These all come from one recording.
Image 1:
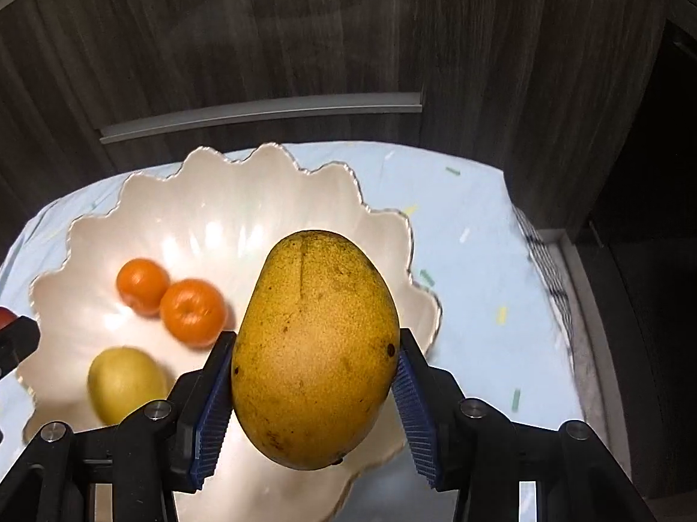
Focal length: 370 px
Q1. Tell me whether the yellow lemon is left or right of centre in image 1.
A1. left

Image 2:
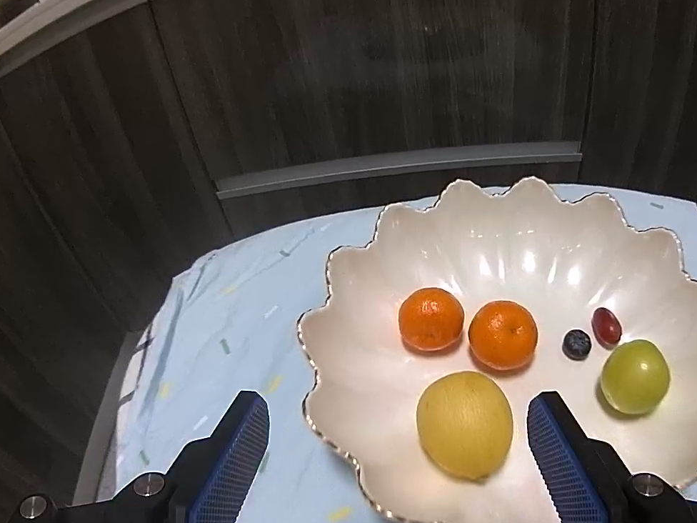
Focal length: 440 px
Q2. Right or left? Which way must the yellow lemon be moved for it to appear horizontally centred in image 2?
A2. left

